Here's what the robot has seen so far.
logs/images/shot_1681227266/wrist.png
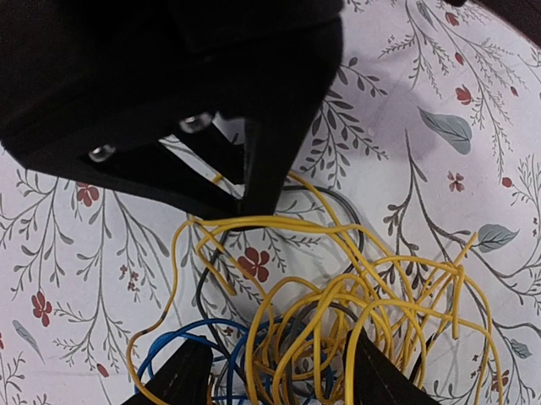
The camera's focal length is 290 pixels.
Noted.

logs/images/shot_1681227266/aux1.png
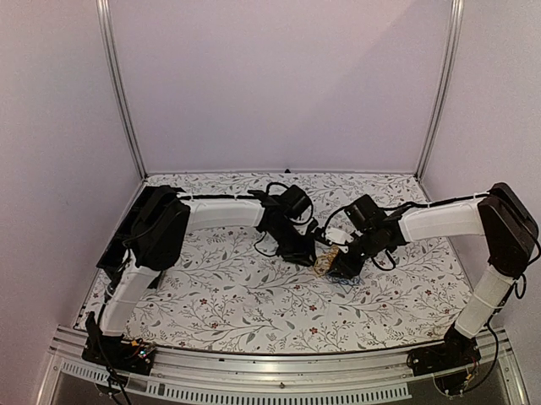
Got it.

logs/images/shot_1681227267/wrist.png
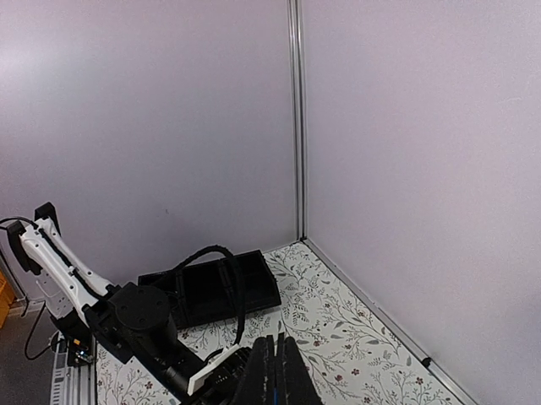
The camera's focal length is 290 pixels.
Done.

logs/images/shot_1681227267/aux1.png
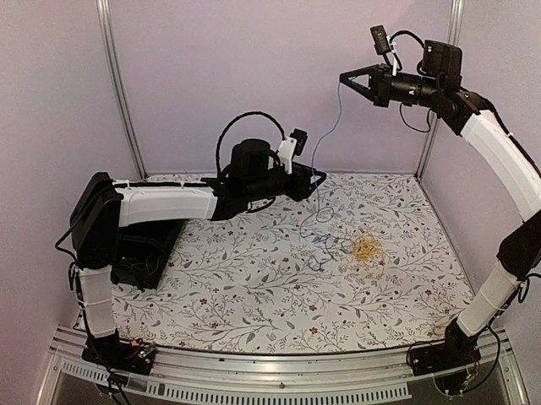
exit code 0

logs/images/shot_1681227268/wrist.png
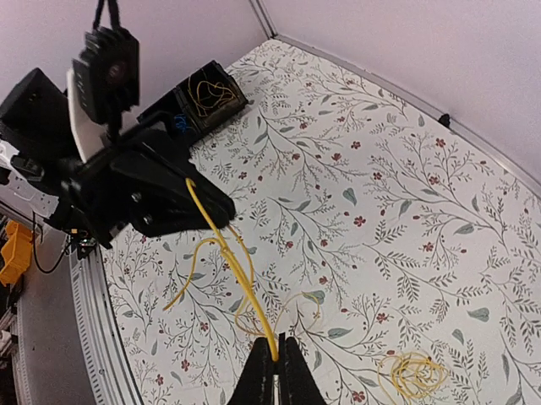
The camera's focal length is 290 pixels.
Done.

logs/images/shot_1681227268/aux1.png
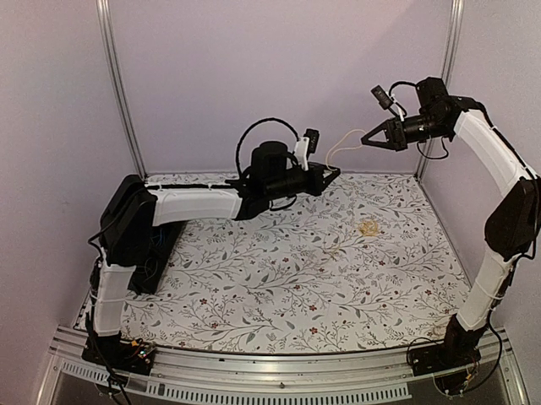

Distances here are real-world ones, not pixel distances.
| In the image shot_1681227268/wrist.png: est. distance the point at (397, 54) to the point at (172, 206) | 48.4 centimeters |
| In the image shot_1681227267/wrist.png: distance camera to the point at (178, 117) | 72.3 centimeters |
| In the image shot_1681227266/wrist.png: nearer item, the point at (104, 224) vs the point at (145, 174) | The point at (145, 174) |
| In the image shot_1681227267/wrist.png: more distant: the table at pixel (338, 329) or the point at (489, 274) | The table at pixel (338, 329) |
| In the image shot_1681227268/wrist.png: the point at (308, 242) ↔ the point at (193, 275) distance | 20.3 centimeters |
